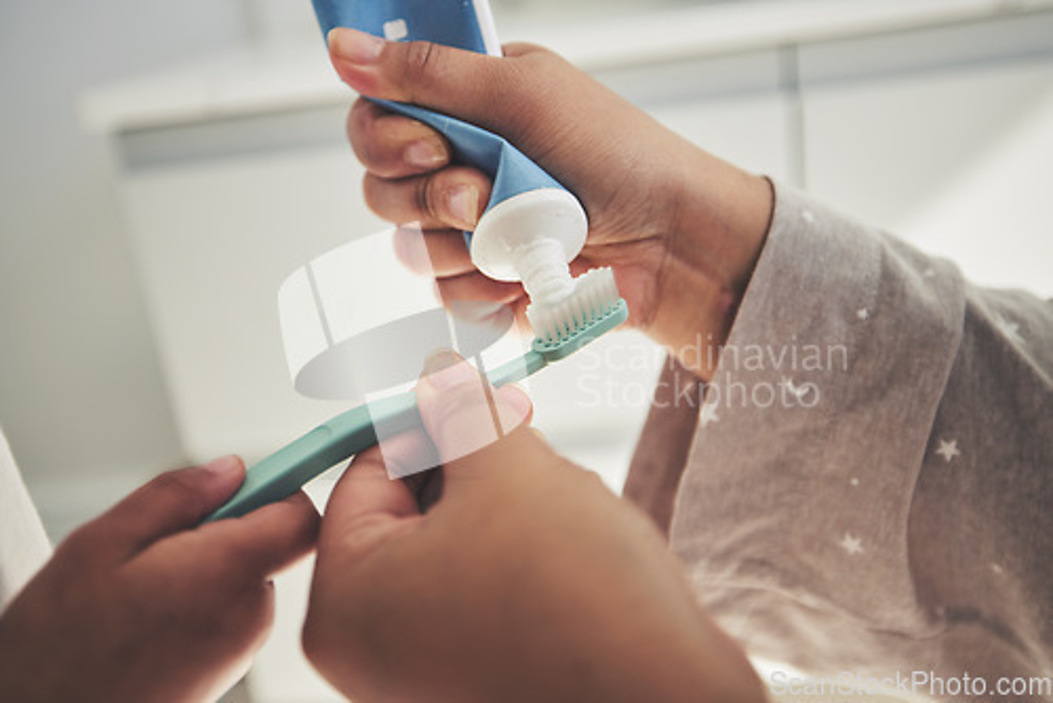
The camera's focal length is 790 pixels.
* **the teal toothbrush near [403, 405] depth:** 23.9 cm.
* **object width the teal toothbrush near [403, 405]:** 1.0 cm.
